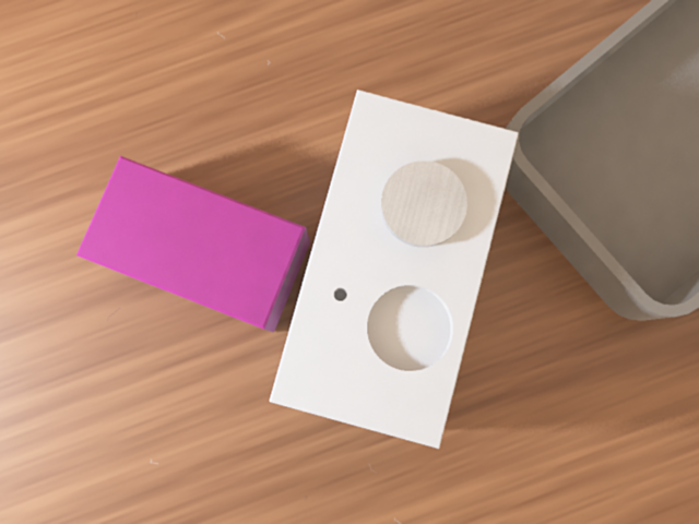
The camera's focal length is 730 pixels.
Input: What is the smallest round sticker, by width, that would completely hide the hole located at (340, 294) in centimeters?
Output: 0.6 cm
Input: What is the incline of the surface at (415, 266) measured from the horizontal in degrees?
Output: 0°
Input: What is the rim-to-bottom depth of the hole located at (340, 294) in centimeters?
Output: 0.9 cm
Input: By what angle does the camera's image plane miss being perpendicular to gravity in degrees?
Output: 7°
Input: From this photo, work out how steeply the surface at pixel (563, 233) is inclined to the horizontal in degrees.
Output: 90°
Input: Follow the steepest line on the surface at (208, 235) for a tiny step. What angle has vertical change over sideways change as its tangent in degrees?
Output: 0°
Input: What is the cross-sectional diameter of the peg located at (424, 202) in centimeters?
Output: 3.7 cm
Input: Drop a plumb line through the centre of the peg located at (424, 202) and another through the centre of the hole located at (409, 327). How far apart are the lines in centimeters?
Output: 5.3 cm
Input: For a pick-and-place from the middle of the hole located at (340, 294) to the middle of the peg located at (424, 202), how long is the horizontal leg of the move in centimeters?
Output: 5.2 cm
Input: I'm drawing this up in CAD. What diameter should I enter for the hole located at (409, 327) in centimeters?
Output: 3.7 cm
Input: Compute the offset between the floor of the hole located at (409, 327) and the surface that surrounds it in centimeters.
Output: 0.7 cm
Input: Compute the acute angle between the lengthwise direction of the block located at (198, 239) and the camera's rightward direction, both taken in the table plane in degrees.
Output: 21°
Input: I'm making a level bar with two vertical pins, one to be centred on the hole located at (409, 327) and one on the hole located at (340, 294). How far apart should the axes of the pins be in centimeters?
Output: 3.3 cm
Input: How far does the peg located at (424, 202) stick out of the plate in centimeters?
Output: 0.6 cm
